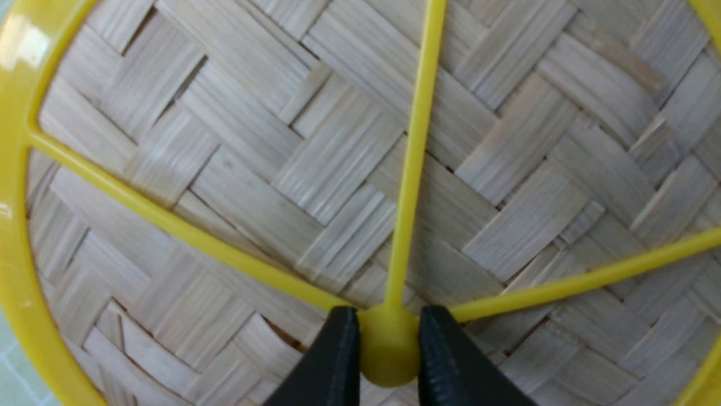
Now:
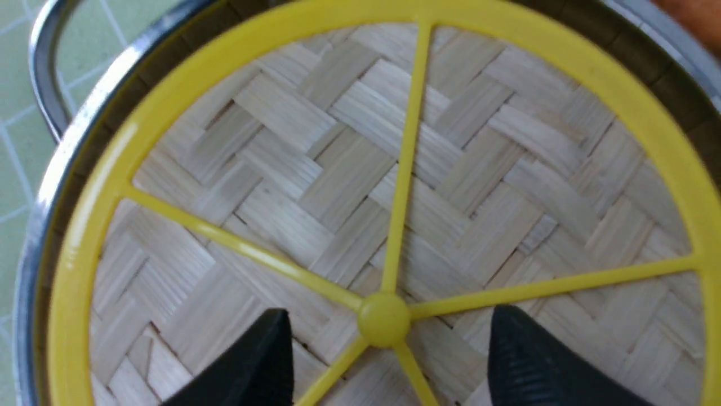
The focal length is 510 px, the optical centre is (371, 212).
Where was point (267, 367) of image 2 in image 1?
on the gripper
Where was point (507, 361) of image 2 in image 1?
on the gripper
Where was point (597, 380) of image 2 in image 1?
on the gripper
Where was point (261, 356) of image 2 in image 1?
on the gripper
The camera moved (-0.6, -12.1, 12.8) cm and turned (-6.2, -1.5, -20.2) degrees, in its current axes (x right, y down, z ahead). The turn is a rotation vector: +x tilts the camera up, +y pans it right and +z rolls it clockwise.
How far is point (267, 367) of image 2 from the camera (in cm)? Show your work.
Same point in image 1: it moves with the camera, so can't triangulate
Depth: about 9.7 cm
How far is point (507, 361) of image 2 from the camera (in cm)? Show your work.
Same point in image 1: it moves with the camera, so can't triangulate
Depth: about 10.3 cm
